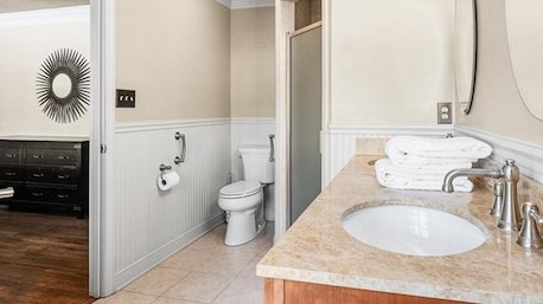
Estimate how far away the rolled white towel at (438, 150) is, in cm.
119.0
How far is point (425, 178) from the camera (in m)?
1.19
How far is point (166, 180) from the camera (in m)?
2.46
